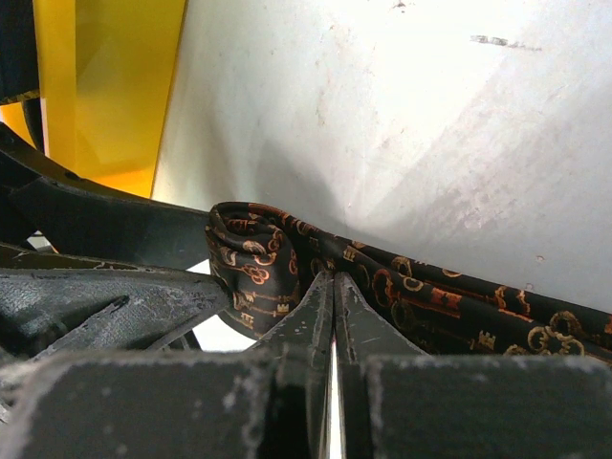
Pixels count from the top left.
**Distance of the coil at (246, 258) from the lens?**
I'd say 0.147 meters.

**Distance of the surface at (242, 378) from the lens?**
I'd say 0.039 meters.

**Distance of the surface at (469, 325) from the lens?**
I'd say 0.106 meters.

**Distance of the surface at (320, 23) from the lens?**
I'd say 0.137 meters.

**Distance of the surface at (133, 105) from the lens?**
I'd say 0.225 meters.

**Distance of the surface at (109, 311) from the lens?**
I'd say 0.150 meters.

